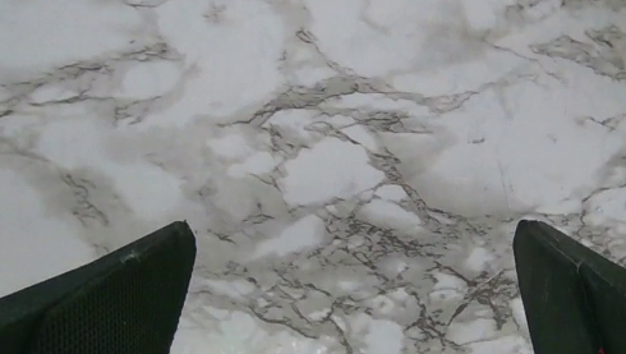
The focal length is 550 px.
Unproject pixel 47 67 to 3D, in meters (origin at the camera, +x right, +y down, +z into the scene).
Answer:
(-0.161, -0.068, 0.358)

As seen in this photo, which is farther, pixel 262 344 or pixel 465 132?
pixel 465 132

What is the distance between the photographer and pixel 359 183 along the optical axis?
12.62 inches

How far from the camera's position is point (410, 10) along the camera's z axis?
36.0cm

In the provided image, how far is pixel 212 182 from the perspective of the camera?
326 mm

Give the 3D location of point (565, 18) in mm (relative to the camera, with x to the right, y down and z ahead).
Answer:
(170, -107, 352)

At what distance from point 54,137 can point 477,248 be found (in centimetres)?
25.2

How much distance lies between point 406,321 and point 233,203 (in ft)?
0.381

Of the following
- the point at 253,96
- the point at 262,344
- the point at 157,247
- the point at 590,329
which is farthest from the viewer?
the point at 253,96

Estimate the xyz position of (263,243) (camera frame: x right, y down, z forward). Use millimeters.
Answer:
(-26, 36, 311)

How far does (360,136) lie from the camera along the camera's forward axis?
331mm

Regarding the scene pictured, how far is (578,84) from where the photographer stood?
0.335 meters

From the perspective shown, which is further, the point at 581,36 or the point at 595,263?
the point at 581,36

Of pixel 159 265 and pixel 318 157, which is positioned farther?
pixel 318 157

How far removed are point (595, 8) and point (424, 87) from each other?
137mm

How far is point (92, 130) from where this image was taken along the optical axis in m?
0.341

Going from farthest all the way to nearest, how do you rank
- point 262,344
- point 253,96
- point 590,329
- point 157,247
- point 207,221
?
point 253,96
point 207,221
point 262,344
point 157,247
point 590,329

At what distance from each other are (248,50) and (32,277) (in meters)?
0.176

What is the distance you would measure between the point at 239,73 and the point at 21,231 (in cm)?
15.0

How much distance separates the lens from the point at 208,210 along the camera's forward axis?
32.0cm

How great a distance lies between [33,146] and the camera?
34.0 centimetres

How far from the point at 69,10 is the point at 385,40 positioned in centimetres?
20.4

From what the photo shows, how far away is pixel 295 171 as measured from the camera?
32.5cm
